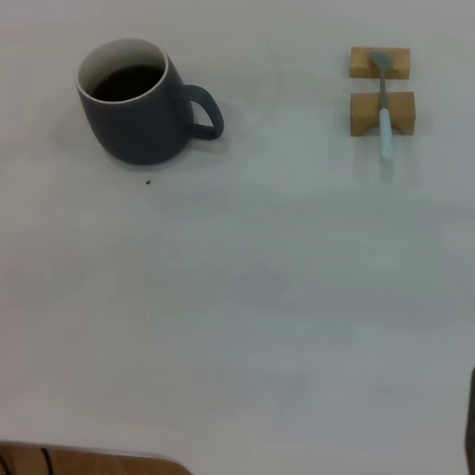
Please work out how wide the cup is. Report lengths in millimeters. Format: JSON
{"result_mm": 92}
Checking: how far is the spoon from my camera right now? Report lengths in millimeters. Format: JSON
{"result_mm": 576}
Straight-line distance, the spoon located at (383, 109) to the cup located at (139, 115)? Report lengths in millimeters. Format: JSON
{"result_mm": 225}
